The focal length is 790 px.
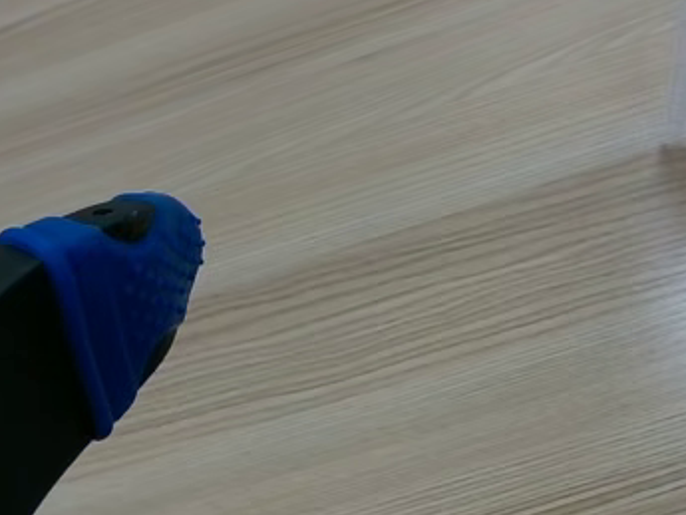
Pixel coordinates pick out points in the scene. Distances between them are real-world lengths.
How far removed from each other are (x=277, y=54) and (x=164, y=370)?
8.58 inches

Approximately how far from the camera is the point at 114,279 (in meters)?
0.098

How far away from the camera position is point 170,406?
38.4 centimetres

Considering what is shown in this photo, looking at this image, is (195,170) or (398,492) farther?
(195,170)

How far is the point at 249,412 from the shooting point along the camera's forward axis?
367 mm

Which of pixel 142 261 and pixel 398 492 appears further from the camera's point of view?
pixel 398 492

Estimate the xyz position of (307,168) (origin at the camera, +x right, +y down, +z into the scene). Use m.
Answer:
(-0.019, -0.050, 0.438)

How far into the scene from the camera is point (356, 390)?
1.156ft

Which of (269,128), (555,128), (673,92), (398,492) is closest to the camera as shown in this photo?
(398,492)

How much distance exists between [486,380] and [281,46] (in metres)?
0.276

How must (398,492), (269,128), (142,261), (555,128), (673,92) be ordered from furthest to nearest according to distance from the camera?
1. (269,128)
2. (555,128)
3. (673,92)
4. (398,492)
5. (142,261)

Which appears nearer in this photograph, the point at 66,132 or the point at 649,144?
the point at 649,144

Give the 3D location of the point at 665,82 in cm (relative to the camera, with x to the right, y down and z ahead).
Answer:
(16.6, -9.0, 38.1)

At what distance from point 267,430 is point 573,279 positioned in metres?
0.151

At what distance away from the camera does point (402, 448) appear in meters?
0.330

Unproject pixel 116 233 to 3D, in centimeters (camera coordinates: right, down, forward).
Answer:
(-2.7, -0.3, 9.9)

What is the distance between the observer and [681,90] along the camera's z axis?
33.8 centimetres

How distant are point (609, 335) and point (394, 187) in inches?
5.49

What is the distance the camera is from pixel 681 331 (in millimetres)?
311

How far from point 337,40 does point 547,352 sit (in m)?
0.258

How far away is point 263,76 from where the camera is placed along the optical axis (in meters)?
0.495

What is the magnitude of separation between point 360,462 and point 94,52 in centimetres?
38.3

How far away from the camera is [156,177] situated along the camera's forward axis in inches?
18.75
